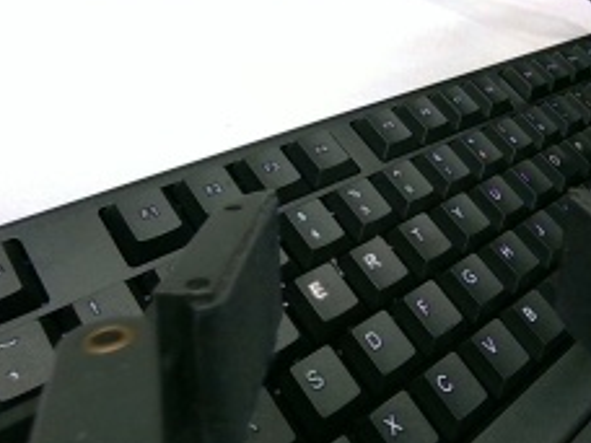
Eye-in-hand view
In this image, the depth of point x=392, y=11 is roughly 11 inches.
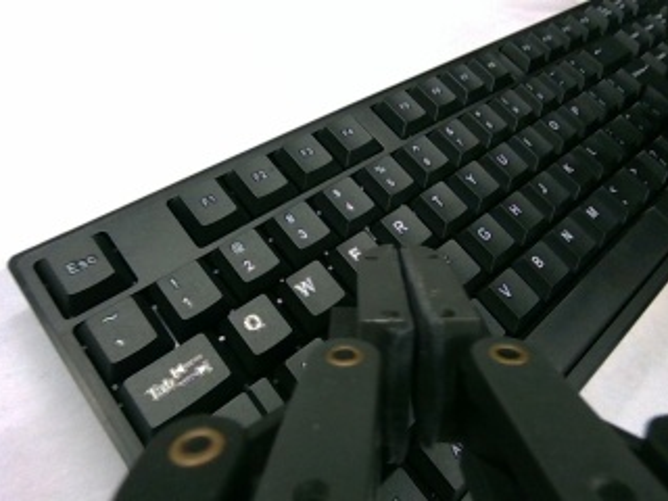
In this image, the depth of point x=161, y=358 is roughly 5 inches.
